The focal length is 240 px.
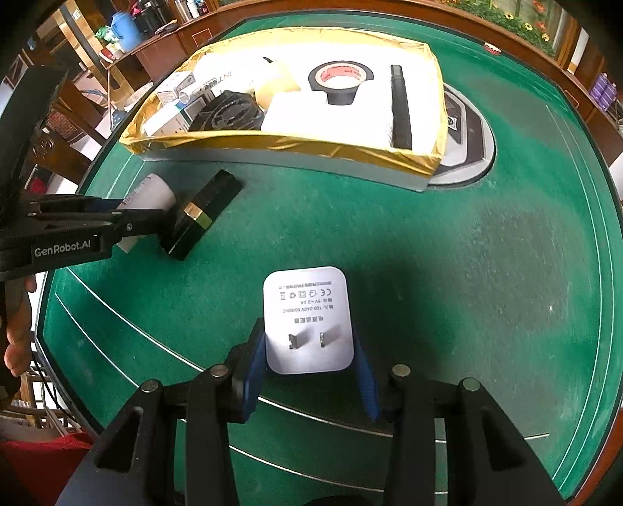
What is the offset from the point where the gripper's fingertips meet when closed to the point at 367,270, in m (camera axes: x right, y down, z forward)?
(0.033, -0.031, 0.011)

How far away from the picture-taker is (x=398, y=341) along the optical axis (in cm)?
12.5

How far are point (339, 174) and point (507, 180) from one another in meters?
0.15

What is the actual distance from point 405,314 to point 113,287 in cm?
23.6

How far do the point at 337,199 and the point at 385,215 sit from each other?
34 millimetres

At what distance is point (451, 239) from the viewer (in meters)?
0.14

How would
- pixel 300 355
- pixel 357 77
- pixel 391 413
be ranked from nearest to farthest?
pixel 391 413 → pixel 300 355 → pixel 357 77

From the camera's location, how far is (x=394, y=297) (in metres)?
0.13

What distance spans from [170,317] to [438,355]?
0.18 m

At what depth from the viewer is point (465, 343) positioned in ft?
0.39

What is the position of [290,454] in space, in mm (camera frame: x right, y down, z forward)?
(-12, 118, 111)

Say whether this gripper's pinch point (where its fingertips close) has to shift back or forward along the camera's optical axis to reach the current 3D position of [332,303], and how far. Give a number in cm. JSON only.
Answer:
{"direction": "back", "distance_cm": 2.1}

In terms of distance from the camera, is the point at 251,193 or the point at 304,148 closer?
the point at 304,148

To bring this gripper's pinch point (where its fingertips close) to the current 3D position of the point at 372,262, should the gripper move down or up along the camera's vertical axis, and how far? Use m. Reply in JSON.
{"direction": "up", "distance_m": 0.036}

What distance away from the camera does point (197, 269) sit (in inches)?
6.09

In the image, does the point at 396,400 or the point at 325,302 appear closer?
the point at 396,400

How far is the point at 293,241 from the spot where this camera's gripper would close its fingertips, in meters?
0.06

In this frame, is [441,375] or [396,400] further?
[441,375]

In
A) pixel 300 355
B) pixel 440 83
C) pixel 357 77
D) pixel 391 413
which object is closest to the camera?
pixel 391 413

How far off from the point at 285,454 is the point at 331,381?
58 millimetres

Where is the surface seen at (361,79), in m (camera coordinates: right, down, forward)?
(0.048, -0.170, 0.171)

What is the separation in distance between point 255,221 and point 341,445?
0.15 m

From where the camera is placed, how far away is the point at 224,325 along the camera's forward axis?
0.461ft

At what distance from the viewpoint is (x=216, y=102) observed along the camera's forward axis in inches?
6.69

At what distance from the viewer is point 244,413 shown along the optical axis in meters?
0.06

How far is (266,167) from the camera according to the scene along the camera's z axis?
0.17 metres

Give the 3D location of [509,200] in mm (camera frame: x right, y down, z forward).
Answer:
(164, -51, 141)
